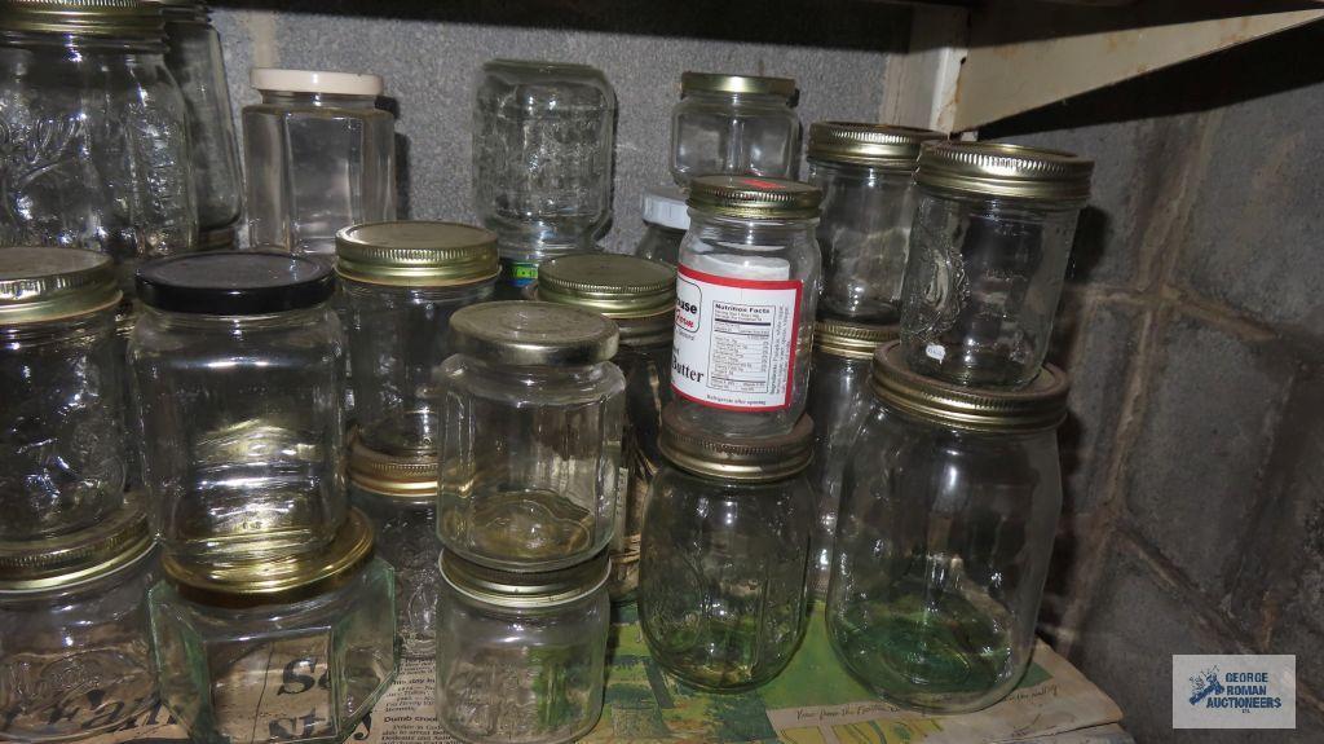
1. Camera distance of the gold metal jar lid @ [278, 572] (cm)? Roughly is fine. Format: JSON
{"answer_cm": 43}
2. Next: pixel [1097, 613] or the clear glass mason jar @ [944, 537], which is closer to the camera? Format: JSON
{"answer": "clear glass mason jar @ [944, 537]"}
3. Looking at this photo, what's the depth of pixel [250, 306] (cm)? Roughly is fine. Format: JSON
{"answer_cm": 41}
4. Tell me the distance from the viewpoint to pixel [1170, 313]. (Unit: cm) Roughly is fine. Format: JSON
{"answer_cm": 60}
